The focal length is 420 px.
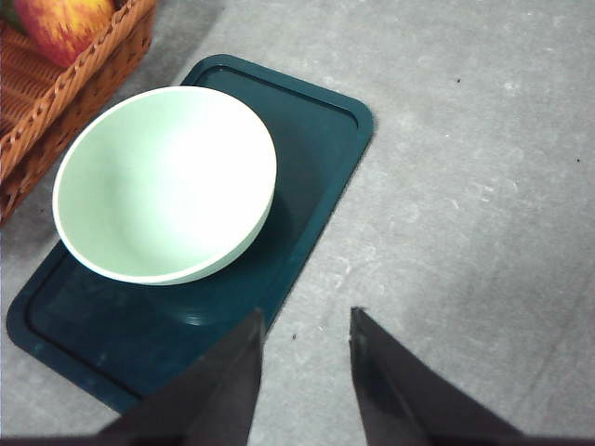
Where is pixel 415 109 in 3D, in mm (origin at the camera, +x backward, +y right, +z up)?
(-334, 87, 89)

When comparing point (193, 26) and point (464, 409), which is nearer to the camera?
point (464, 409)

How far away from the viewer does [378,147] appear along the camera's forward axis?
0.322 meters

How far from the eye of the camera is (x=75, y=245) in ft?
0.803

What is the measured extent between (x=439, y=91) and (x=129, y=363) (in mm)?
301

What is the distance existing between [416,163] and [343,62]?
0.114 m

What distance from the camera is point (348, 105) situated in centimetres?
33.0

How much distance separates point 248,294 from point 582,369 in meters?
0.208

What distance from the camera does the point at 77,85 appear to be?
0.292 meters

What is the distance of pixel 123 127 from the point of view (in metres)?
0.284

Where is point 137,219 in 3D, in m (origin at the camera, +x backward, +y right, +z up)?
(-0.296, -0.118, 0.001)

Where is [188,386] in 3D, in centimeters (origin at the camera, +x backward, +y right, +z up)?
(-8.1, -2.2, -3.2)

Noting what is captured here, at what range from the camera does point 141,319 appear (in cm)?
27.8

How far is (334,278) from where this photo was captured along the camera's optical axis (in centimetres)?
28.3

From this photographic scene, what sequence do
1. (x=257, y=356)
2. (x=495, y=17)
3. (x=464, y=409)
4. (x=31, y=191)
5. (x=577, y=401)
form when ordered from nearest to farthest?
(x=464, y=409)
(x=257, y=356)
(x=577, y=401)
(x=31, y=191)
(x=495, y=17)

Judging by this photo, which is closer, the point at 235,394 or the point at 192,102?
the point at 235,394

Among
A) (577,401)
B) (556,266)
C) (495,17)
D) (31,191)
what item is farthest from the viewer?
(495,17)

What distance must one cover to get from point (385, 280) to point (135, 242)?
0.170m

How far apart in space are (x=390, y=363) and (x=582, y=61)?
363 mm

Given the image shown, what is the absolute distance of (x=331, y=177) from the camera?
0.310 metres

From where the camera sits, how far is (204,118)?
0.952 feet

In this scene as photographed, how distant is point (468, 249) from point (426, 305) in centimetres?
4.9

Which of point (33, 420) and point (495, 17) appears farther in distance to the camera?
point (495, 17)
